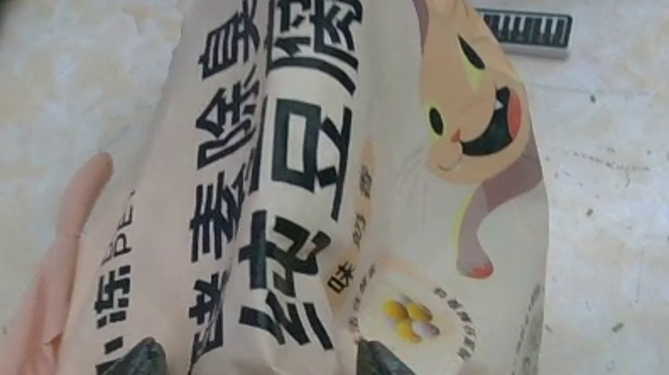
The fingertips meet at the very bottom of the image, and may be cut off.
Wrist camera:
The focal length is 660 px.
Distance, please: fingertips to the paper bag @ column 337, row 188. 4.1 cm
